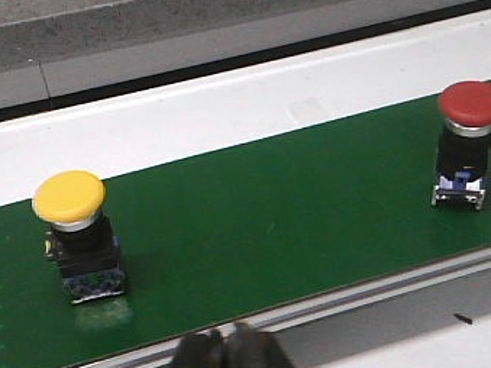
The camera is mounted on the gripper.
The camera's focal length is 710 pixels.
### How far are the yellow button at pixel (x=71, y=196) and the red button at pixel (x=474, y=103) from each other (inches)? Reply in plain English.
The distance separating the yellow button at pixel (x=71, y=196) and the red button at pixel (x=474, y=103) is roughly 9.0 inches.

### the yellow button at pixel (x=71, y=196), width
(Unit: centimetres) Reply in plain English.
The physical width of the yellow button at pixel (x=71, y=196) comes out to 3.7 centimetres.

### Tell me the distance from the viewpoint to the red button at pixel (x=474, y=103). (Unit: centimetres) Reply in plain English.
The estimated depth of the red button at pixel (x=474, y=103) from the camera is 39.9 centimetres.

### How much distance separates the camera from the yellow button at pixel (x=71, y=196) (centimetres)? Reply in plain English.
Looking through the camera, the yellow button at pixel (x=71, y=196) is about 37.4 centimetres away.

